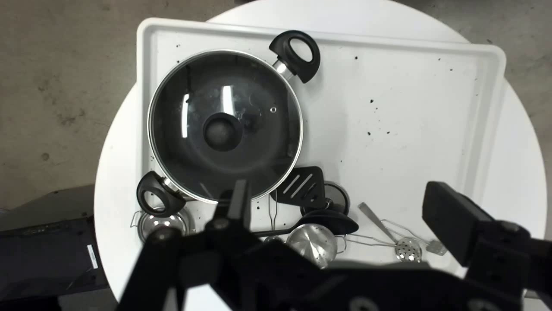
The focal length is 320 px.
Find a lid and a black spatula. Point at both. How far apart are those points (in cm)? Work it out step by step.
Lid: at (258, 159), depth ≈ 56.6 cm
Black spatula: at (302, 188), depth ≈ 57.0 cm
Offset across the image ≈ 9.5 cm
Depth offset = 57.0 − 56.6 = 0.4 cm
Distance = √(offset across the image² + depth offset²) = √(9.5² + 0.4²) = 9.5 cm
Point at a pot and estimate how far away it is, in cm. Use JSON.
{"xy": [314, 61], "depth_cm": 46.7}
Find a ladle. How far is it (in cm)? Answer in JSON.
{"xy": [330, 220], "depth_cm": 58.4}
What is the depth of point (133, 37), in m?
1.348
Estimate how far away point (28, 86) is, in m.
1.399
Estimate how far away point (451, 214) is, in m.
0.137
